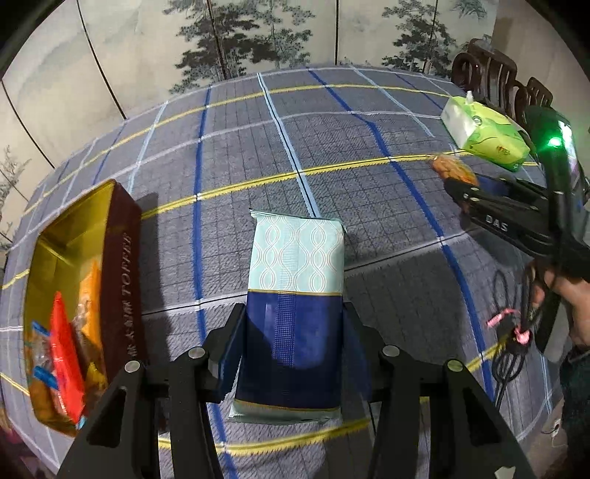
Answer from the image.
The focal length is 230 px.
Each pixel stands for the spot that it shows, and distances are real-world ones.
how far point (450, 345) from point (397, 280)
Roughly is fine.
About 7 centimeters

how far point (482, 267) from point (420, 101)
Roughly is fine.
About 33 centimeters

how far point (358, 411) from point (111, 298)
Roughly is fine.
About 19 centimeters

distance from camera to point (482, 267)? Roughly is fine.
About 16 centimeters

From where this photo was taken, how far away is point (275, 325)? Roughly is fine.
About 11 centimeters

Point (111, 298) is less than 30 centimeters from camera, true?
Yes

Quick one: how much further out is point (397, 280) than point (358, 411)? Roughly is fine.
About 4 centimeters

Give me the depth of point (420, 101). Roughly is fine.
About 30 centimeters

